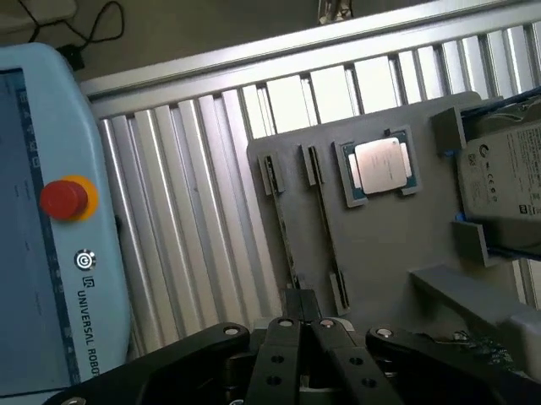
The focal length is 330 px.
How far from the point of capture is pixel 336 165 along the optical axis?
28.8cm

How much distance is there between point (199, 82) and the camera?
295mm

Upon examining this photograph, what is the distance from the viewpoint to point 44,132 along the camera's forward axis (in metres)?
0.26

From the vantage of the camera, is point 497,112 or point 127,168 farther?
point 127,168

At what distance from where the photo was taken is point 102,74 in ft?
3.77

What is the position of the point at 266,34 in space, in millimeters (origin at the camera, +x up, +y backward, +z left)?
(583, -1117, 11)

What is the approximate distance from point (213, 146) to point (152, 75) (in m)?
0.08

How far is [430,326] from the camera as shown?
0.29m

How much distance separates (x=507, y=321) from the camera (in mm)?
169

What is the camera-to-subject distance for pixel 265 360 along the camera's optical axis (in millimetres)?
85

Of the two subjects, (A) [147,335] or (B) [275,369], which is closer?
(B) [275,369]

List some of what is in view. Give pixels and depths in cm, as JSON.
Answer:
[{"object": "CPU", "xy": [380, 164], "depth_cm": 27.5}, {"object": "ram", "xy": [282, 228], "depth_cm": 28.0}]

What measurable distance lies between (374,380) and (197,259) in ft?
0.80

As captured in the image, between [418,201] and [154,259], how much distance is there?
0.24 meters

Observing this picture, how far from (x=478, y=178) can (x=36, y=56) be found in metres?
0.35

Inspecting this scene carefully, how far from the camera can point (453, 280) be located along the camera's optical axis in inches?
9.91

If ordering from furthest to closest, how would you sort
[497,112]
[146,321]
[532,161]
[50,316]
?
[146,321], [50,316], [497,112], [532,161]

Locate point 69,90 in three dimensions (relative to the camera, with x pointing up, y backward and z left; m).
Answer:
(0.090, -0.255, 0.155)
